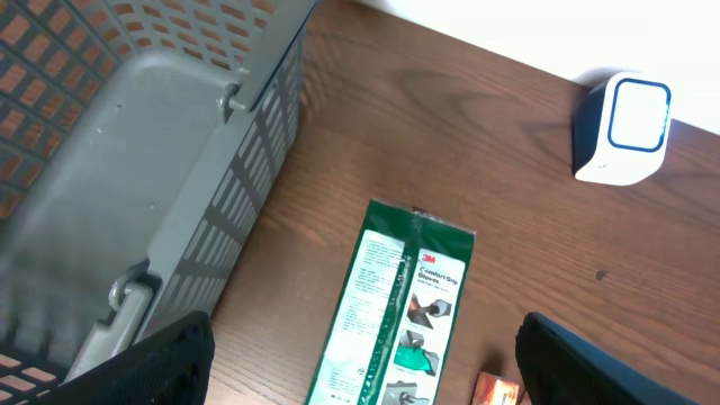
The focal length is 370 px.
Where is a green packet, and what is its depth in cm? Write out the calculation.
Location: (384, 358)
Endpoints: (339, 300), (451, 335)
Span in the image = √((451 − 339)² + (335 − 300)²) = 117 px
Real span ≈ 13.5 cm
Depth = focal length × real span / span in the image = 370 × 13.5 / 117 = 42.7 cm
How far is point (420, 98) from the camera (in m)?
0.505
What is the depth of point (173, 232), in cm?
17.1
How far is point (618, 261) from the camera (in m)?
0.470
